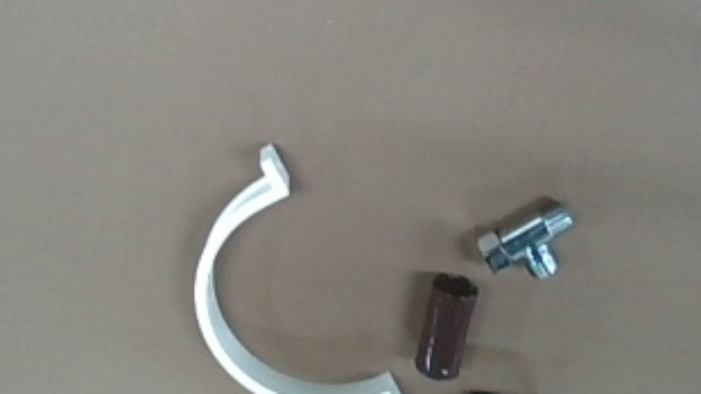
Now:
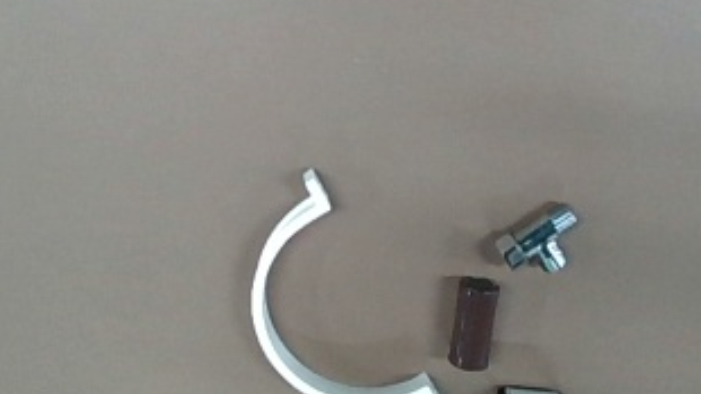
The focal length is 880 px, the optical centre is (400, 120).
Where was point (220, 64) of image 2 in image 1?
[167, 17]
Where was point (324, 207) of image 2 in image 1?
[283, 190]
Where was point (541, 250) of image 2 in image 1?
[530, 253]
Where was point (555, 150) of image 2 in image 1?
[554, 139]
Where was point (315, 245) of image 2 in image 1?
[271, 229]
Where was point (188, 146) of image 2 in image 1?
[128, 109]
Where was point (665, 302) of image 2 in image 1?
[665, 314]
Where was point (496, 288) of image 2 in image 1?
[474, 291]
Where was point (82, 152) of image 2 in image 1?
[4, 110]
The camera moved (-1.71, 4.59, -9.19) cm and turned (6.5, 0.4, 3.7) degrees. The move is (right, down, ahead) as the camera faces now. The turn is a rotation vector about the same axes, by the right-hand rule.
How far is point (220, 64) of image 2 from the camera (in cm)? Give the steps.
Match in image 1: (167, 17)
Lens distortion: small
With the camera's turn undone = (167, 17) rotated by (-6.5, -0.4, -3.7) degrees = (159, 132)
Shift in y = 132 − 64 = 68 px
Pixels from centre = 132 − 120 = 12 px
Depth = (focal length × move down − pixels from centre × move ahead) ÷ shift = (880 × 4.59 − 12 × (-9.19)) ÷ 68 = (4039.2 − (-110.28)) ÷ 68 = 4149.48 ÷ 68 = 61.0 cm
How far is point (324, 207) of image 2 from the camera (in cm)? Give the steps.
Match in image 1: (283, 190)
Lens distortion: small
With the camera's turn undone = (283, 190) rotated by (-6.5, -0.4, -3.7) degrees = (283, 300)
Shift in y = 300 − 207 = 93 px
Pixels from centre = 300 − 120 = 180 px
Depth = (focal length × move down − pixels from centre × move ahead) ÷ shift = (880 × 4.59 − 180 × (-9.19)) ÷ 93 = (4039.2 − (-1654.2)) ÷ 93 = 5693.4 ÷ 93 = 61.2 cm
